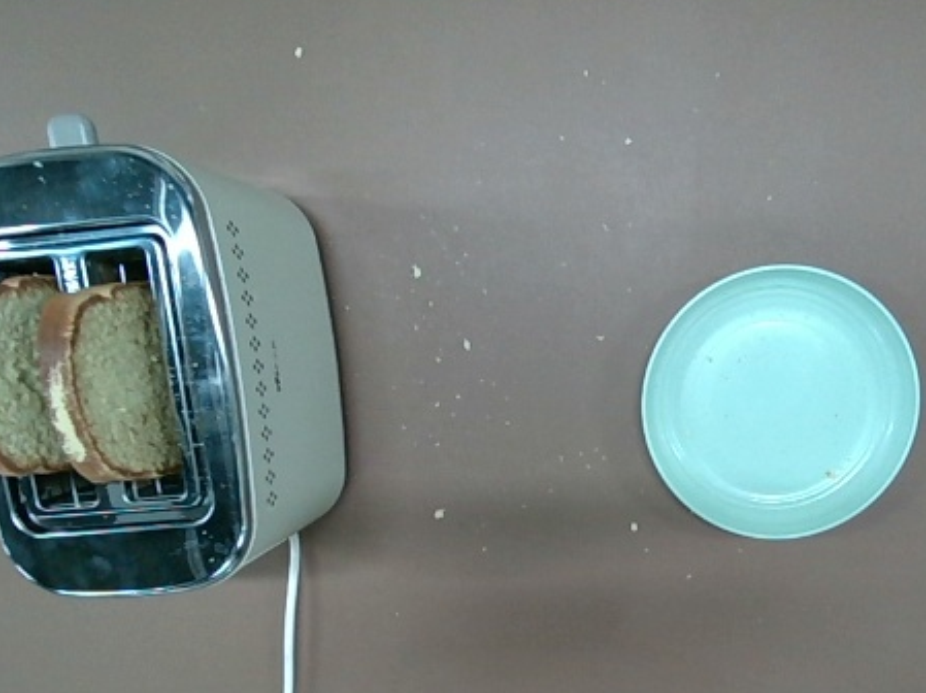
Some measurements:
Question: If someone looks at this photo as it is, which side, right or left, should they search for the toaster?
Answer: left

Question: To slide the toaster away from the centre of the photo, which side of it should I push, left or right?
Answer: right

